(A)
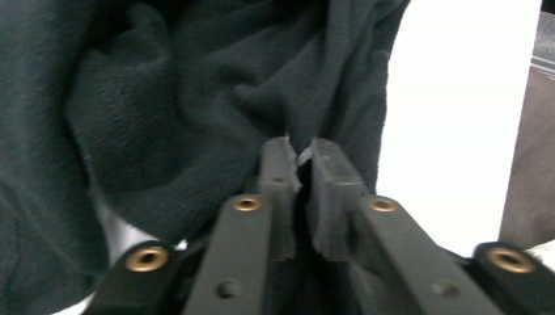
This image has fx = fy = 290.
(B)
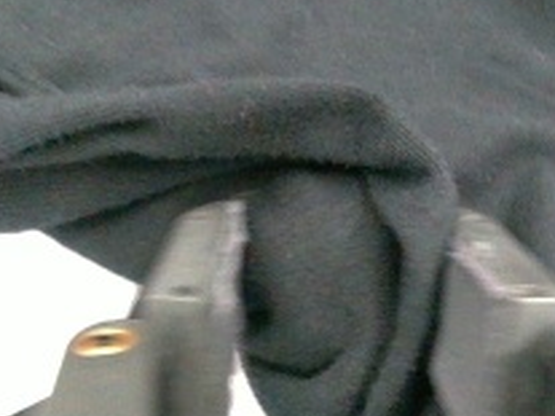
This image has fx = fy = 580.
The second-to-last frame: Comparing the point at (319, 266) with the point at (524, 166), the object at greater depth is the point at (524, 166).
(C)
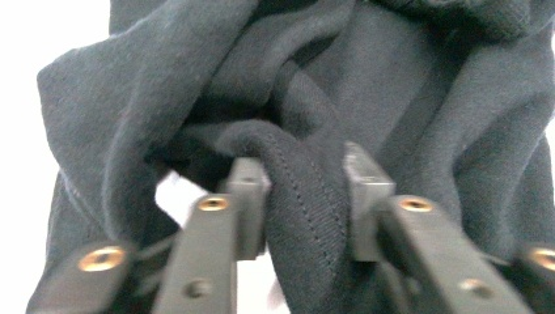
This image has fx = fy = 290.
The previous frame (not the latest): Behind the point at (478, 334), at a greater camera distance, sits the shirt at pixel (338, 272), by 2.6 cm.
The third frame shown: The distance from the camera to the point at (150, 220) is 9.9 cm.
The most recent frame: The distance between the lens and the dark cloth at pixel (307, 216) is 8.2 cm.
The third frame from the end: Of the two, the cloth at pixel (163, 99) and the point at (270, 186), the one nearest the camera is the point at (270, 186).
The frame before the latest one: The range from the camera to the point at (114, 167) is 11.8 cm.
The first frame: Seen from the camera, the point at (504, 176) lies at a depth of 12.4 cm.
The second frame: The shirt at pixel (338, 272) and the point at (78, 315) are 4.9 cm apart.
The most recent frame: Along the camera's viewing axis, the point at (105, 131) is 9.3 cm out.
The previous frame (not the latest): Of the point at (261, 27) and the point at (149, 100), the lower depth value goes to the point at (149, 100).
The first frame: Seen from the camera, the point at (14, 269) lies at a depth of 9.6 cm.
